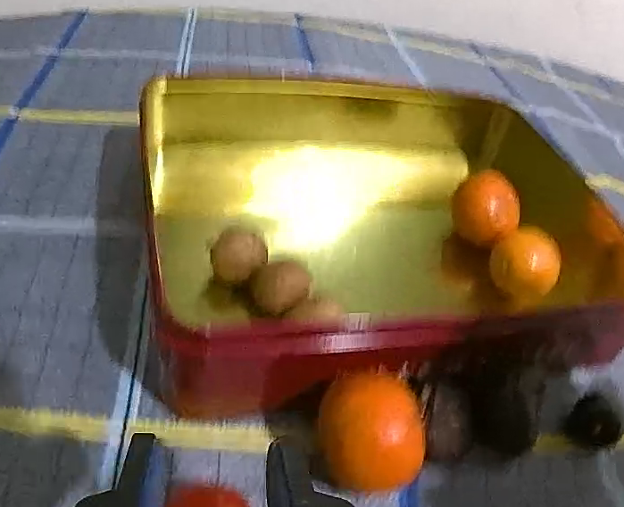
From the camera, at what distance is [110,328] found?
210 millimetres

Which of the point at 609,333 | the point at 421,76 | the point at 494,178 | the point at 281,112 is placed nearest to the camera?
the point at 609,333

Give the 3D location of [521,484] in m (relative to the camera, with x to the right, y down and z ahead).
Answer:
(0.088, 0.088, 0.195)

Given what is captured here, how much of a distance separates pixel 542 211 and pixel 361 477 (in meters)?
0.230

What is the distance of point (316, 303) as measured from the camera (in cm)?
22.2

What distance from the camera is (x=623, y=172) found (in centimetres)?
43.9

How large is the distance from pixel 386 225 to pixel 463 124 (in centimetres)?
10.9

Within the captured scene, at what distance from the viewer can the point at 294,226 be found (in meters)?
0.280

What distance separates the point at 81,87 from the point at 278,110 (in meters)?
0.154

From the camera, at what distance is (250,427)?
0.192m

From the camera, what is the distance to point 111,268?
0.772 ft

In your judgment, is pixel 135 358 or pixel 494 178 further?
pixel 494 178

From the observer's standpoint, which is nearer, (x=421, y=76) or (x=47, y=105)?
(x=47, y=105)

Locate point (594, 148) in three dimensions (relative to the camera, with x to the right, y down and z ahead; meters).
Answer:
(0.267, -0.101, 0.458)

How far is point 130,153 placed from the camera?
11.97 inches

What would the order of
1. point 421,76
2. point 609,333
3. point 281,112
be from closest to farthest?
1. point 609,333
2. point 281,112
3. point 421,76

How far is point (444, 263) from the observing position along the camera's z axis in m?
0.283

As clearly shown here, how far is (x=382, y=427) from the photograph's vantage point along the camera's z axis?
0.531 feet

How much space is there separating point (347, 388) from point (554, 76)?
1.860 ft

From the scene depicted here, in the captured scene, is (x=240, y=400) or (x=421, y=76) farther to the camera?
(x=421, y=76)

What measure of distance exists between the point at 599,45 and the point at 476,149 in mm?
588

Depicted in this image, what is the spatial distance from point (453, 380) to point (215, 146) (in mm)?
193

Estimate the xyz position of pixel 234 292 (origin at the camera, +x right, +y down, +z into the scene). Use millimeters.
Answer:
(-34, 17, 237)
